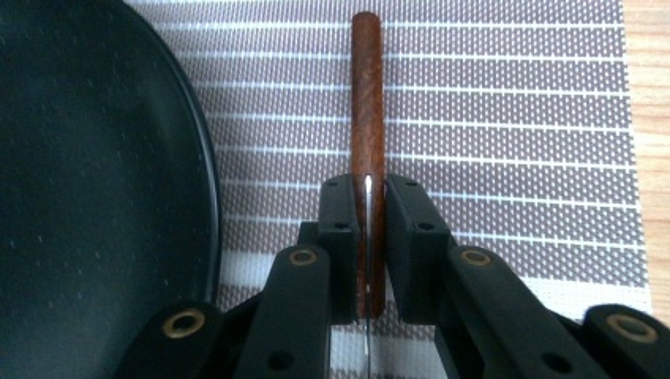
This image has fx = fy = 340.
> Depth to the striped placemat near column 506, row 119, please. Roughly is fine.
Approx. 117 millimeters
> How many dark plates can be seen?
There is one dark plate.
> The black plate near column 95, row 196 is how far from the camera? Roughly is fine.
Approx. 120 millimeters
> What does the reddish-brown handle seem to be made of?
Wood
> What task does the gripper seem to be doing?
It seems to be picking up or setting down a utensil with a brown handle beside a plate.
